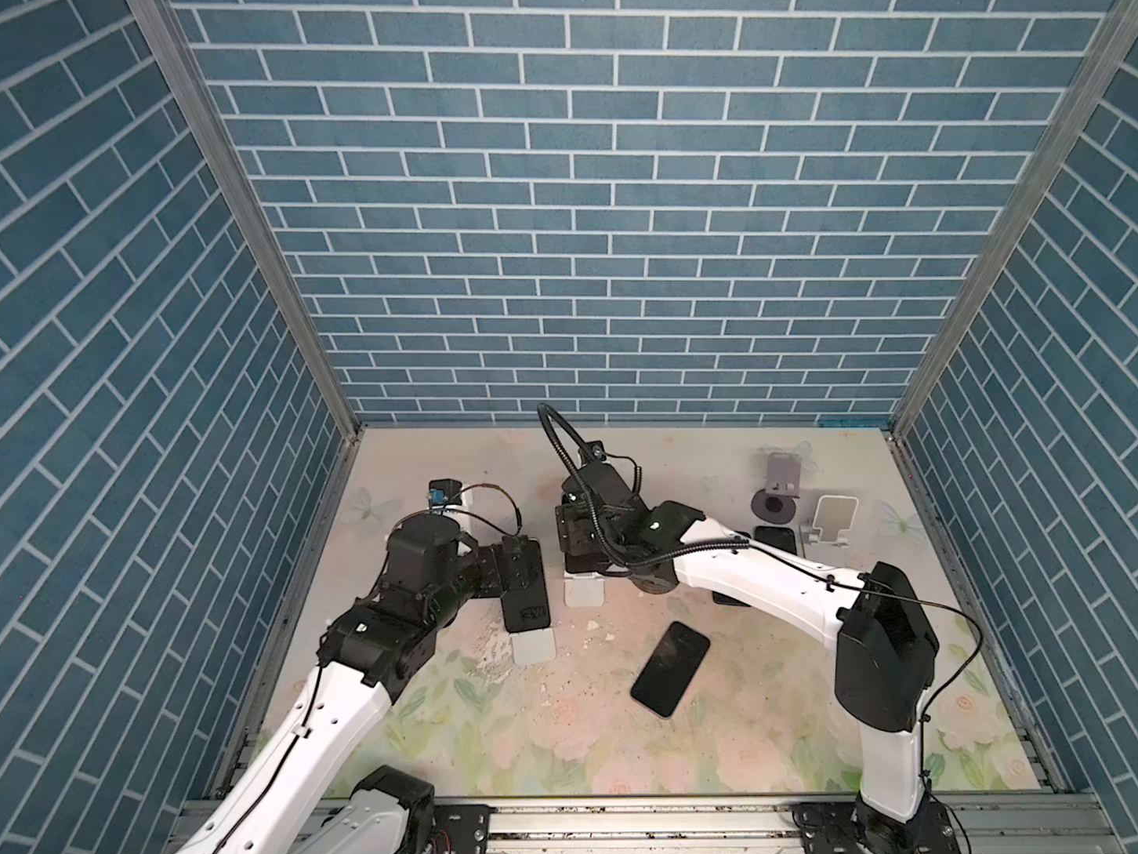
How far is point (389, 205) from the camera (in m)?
0.918
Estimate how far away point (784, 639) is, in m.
0.939
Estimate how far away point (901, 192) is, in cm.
90.7
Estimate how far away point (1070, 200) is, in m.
0.831
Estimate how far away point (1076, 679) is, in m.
0.812
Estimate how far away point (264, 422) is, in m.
0.967
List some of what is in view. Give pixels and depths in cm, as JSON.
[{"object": "white stand", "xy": [536, 647], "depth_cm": 91.8}]
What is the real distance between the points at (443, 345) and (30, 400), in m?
0.640
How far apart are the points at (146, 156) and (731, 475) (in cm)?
102.7
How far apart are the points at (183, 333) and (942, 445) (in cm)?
130.0
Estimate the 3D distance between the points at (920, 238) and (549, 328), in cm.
65.6
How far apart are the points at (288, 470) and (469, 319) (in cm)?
43.1
